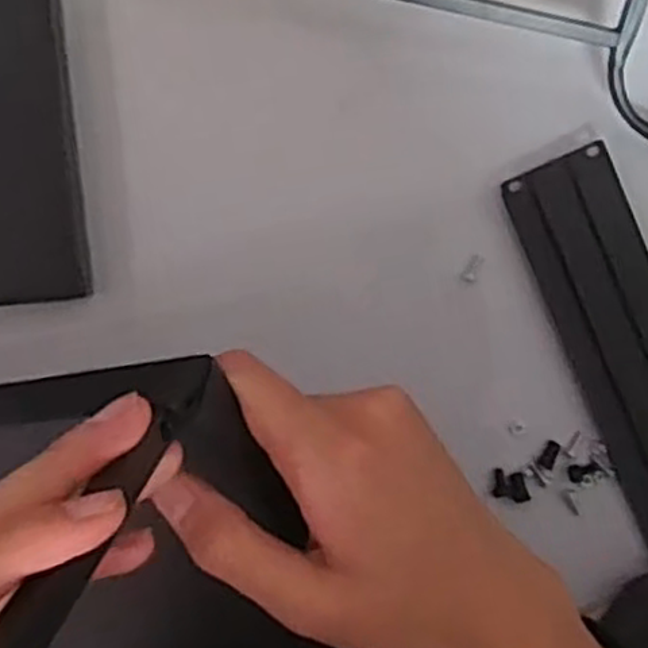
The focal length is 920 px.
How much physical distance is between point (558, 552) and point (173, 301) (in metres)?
0.29

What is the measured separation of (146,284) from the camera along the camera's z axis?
588 mm

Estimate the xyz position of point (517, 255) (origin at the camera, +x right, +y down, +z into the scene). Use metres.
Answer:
(0.122, -0.043, 0.564)

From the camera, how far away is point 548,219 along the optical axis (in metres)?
0.55

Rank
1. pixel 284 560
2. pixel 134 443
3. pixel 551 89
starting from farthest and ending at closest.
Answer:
pixel 551 89 → pixel 284 560 → pixel 134 443

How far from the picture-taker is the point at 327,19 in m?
0.56

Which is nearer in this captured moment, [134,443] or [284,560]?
[134,443]

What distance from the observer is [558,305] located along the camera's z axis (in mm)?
564

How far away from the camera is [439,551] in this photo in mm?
298

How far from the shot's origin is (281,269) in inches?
23.17

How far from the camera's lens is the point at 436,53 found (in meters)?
0.55

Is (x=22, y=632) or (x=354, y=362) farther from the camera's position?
(x=354, y=362)

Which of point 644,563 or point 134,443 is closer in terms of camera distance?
point 134,443

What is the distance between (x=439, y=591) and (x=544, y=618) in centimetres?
5.0

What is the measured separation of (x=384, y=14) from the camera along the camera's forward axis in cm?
55.0

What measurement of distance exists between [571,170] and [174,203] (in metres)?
0.25

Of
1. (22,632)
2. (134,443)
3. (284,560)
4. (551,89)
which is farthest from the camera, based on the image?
(551,89)

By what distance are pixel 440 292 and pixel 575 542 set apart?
0.601 ft

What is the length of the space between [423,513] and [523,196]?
305 millimetres

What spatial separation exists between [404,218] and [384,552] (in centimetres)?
32.0

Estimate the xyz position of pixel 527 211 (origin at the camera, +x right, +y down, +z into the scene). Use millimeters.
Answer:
(126, -70, 554)

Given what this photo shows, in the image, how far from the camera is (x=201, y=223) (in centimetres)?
58.5

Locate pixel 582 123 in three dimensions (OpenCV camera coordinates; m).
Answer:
(0.160, -0.124, 0.551)
